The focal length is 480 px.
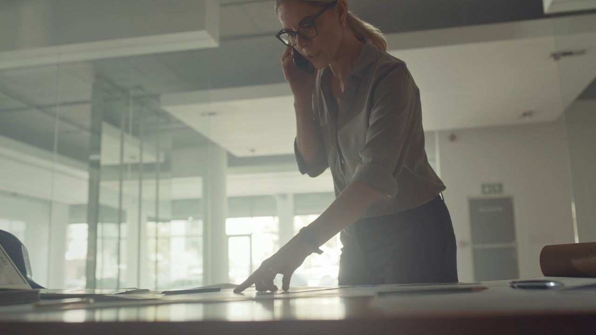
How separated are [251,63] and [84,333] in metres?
6.38

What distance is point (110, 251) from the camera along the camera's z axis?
454cm

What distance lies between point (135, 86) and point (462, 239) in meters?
5.62

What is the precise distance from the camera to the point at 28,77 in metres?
4.71

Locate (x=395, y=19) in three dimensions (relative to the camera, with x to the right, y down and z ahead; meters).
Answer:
(1.12, -1.70, 5.53)

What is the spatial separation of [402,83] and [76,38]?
13.5 feet

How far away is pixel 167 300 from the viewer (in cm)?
61

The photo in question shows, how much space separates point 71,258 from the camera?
15.0 feet

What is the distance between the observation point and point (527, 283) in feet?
1.86

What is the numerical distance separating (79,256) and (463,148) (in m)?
6.15

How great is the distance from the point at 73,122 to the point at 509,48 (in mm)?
4451

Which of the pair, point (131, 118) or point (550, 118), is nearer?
point (131, 118)

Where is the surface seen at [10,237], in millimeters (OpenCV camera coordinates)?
(-662, 160, 1111)

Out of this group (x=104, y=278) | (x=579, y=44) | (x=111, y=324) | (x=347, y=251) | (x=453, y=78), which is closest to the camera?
(x=111, y=324)

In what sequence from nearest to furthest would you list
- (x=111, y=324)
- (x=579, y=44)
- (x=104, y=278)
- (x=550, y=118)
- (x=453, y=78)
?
(x=111, y=324)
(x=579, y=44)
(x=104, y=278)
(x=453, y=78)
(x=550, y=118)

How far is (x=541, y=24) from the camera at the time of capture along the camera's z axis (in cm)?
482

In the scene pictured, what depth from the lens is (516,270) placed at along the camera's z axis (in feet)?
25.0

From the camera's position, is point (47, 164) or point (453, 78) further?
point (453, 78)

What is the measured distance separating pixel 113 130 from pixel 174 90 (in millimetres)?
763

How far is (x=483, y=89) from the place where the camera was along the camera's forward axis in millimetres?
6160

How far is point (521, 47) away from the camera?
16.4ft

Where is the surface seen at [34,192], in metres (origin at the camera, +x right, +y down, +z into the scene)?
(-2.49, 0.24, 4.57)

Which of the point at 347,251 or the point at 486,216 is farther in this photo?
the point at 486,216
